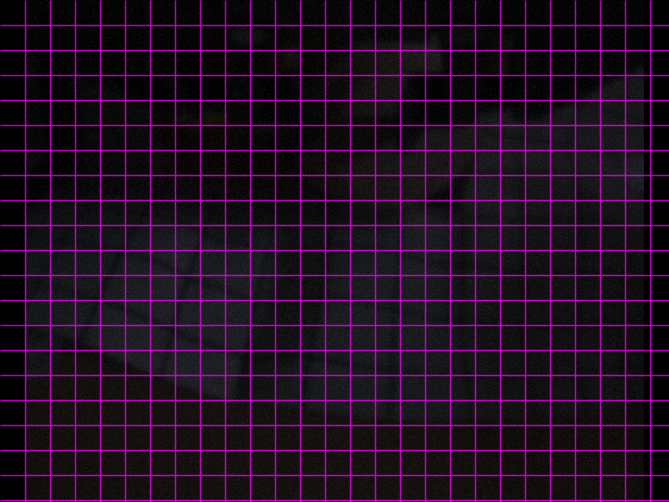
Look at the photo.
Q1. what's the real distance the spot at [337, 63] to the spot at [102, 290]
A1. 0.171 meters

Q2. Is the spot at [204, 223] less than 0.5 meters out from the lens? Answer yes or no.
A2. yes

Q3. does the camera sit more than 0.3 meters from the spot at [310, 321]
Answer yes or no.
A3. no

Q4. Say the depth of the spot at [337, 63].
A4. 0.145 meters

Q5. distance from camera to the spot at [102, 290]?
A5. 0.179 meters

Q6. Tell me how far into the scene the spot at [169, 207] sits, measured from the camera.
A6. 0.240 meters

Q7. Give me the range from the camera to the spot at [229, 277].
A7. 0.232 meters

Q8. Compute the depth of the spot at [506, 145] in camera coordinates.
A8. 0.262 meters

